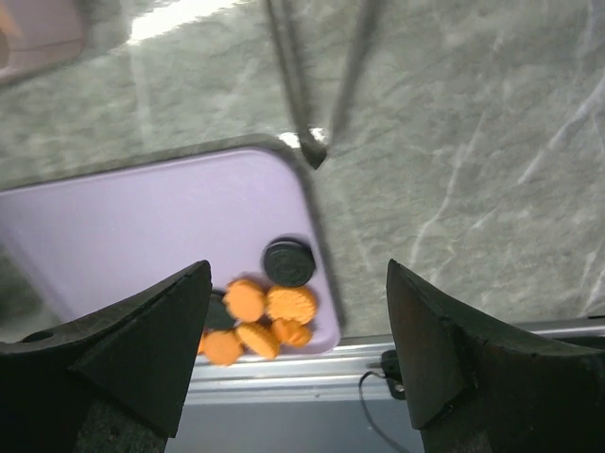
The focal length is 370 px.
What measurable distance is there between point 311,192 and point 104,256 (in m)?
0.220

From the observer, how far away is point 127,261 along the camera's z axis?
0.356 metres

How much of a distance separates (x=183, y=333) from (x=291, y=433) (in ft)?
1.437

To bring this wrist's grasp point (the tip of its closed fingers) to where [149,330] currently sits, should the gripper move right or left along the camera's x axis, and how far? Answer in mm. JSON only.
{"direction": "left", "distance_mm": 35}

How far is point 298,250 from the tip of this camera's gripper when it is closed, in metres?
0.150

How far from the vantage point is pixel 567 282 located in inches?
11.47

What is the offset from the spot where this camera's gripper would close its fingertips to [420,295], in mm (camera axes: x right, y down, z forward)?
(36, 2, -46)

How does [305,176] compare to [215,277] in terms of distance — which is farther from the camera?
[215,277]

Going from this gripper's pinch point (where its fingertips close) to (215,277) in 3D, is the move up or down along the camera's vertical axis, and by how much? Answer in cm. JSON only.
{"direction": "down", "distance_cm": 3.2}

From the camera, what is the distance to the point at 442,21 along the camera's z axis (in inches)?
8.27

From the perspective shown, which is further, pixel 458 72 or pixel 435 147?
pixel 435 147

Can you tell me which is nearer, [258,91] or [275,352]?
[258,91]

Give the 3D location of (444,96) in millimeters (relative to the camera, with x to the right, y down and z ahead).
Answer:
(85, -80, 232)

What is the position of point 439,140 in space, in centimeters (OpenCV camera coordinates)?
(8.6, -5.6, 24.7)

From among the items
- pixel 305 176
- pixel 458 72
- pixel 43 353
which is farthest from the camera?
pixel 305 176

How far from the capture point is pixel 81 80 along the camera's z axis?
0.266 m

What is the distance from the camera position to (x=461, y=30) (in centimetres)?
21.1

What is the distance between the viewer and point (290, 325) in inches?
13.52

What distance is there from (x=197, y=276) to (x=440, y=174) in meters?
0.192

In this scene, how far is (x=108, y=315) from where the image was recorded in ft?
0.296

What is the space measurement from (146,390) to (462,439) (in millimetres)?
74

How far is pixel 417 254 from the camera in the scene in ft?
0.983

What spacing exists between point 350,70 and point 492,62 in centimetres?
8.4

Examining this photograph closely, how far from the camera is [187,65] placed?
248 mm

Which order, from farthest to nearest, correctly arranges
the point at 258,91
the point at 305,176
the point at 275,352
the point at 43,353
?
the point at 275,352 > the point at 305,176 > the point at 258,91 > the point at 43,353

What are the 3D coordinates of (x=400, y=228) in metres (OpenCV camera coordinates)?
(0.071, 0.004, 0.290)

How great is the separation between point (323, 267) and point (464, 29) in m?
0.194
